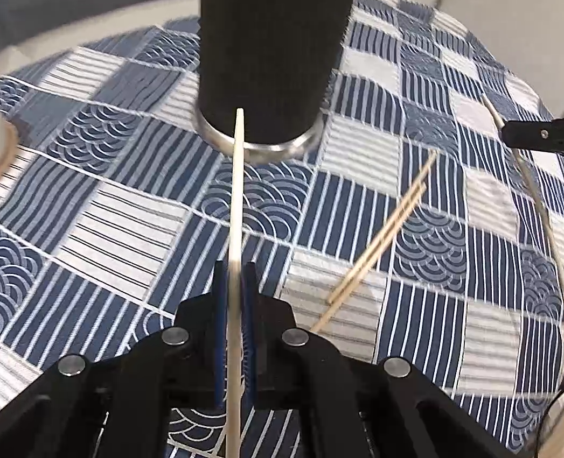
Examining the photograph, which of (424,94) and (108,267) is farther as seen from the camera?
(424,94)

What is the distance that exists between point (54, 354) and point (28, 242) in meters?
0.09

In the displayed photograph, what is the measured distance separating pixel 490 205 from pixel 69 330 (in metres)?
0.37

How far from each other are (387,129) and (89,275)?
11.41 inches

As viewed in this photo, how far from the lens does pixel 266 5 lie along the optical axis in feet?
0.50

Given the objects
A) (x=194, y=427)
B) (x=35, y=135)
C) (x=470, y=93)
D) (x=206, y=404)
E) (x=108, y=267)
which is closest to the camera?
(x=206, y=404)

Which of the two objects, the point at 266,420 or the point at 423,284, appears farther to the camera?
the point at 423,284

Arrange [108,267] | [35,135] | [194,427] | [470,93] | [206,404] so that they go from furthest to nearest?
[470,93] → [35,135] → [108,267] → [194,427] → [206,404]

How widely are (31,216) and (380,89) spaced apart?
1.205ft

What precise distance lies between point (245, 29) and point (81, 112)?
18.4cm

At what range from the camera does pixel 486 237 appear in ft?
0.89

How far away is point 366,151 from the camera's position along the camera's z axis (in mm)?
289

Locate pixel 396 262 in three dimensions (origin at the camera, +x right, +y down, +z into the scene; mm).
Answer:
(87, 26, 240)

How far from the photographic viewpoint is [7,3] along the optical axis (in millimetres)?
223

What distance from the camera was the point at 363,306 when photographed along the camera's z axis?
219 mm

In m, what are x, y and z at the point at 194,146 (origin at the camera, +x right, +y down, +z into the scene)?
(-0.070, -0.066, 0.255)

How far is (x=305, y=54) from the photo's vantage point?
0.19 m

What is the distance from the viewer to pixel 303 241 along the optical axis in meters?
0.23

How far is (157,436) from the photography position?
0.147ft

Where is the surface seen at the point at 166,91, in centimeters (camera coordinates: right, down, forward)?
(-10.7, -12.9, 27.9)

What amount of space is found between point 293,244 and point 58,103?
0.26 meters

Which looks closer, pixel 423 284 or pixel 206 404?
pixel 206 404

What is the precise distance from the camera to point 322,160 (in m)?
0.27
